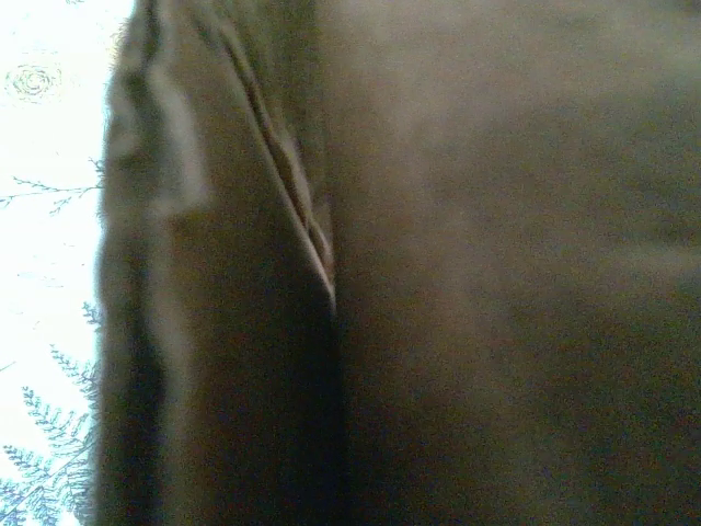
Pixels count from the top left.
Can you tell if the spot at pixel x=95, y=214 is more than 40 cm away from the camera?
no
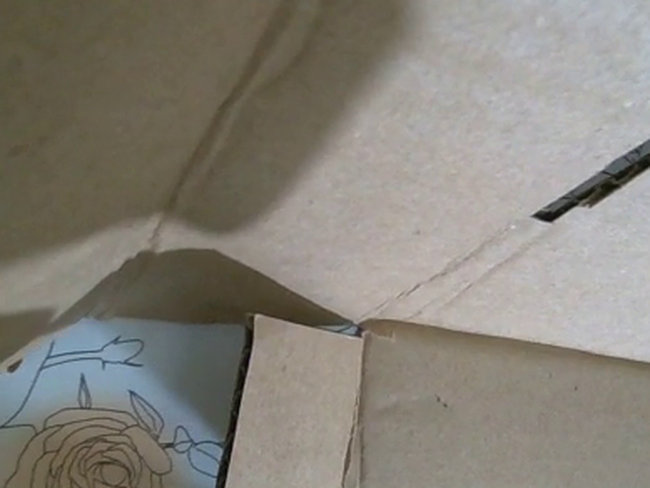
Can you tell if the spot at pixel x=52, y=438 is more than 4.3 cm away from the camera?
yes
